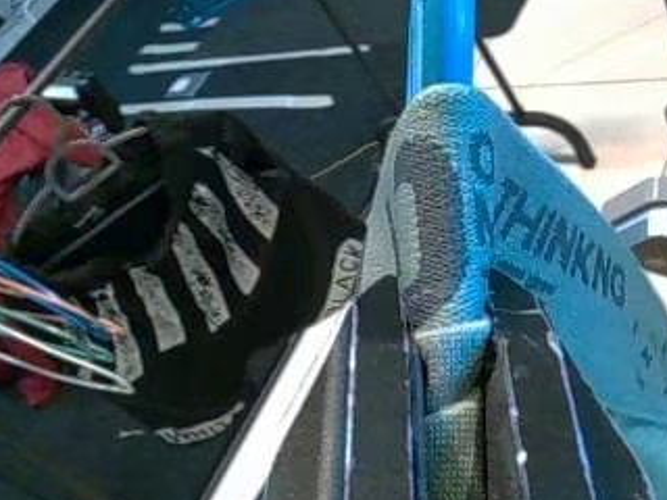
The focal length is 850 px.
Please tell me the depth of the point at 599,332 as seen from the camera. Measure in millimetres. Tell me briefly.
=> Depth: 139 mm.
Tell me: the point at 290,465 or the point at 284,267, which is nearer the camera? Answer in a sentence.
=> That's the point at 290,465.
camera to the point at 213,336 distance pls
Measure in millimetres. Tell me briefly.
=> Maybe 1079 mm.
